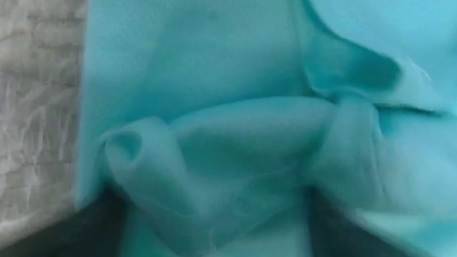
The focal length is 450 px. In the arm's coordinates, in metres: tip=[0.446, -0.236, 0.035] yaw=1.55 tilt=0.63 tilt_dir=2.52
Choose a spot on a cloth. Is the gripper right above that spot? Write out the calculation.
Cloth: at (373, 36)
Going straight down, the gripper lands at: (214, 196)
Error right in the image ~ 0.055 m
Error up in the image ~ 0.050 m
Image right, in the arm's axes = (cos(yaw), sin(yaw)) = (cos(1.55), sin(1.55)) = (0.021, 1.000)
Image up, in the arm's axes = (-sin(yaw), cos(yaw)) = (-1.000, 0.021)
Move = error right * image right + error up * image up = 0.055 * (0.021, 1.000) + 0.050 * (-1.000, 0.021) = (-0.049, 0.056) m
New position = tip + move = (0.446, -0.236) + (-0.049, 0.056) = (0.397, -0.180) m
Distance to move = sqrt((-0.049)**2 + 0.056**2) = 0.074 m
Lined up (within 0.02 m)? 0.074 >= 0.02, so no
